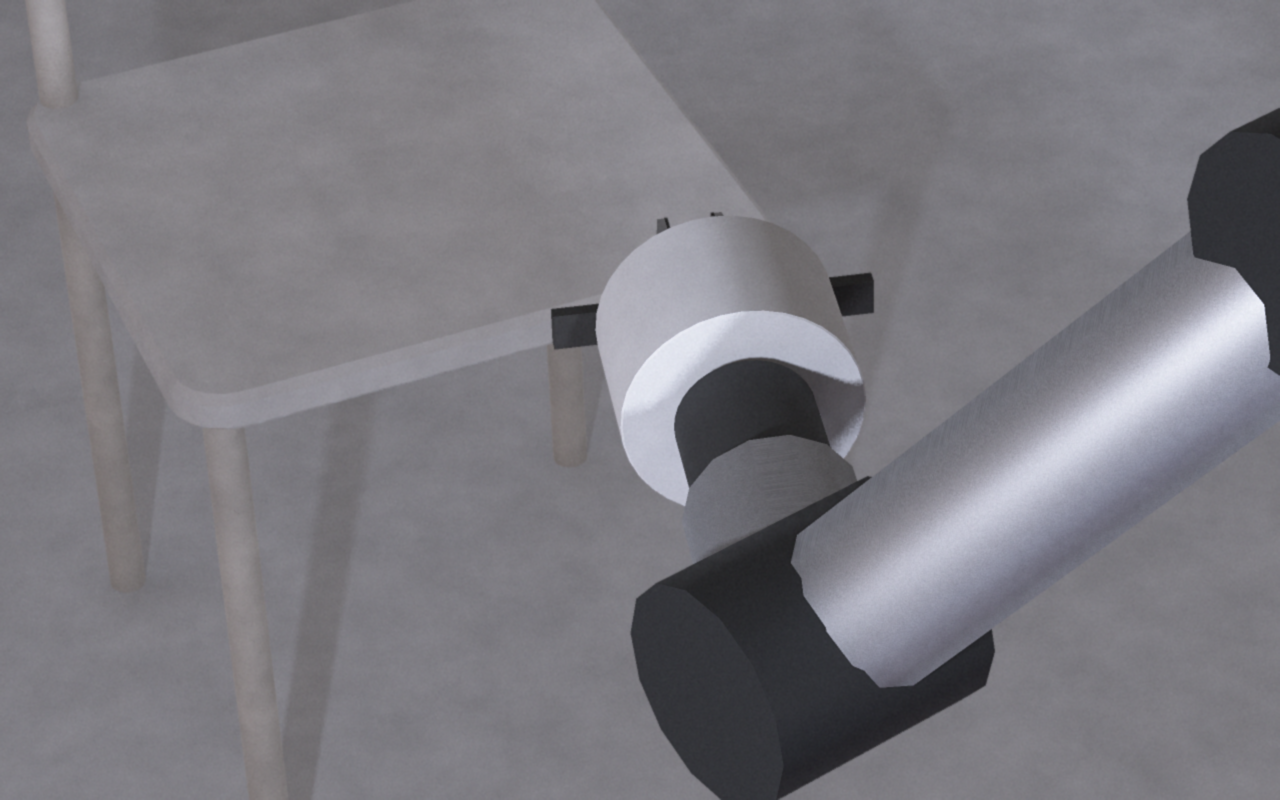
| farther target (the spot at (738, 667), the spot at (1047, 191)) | The spot at (1047, 191) |
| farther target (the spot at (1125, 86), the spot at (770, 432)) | The spot at (1125, 86) |
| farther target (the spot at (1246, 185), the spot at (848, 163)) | The spot at (848, 163) |
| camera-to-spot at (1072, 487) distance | 4 feet |
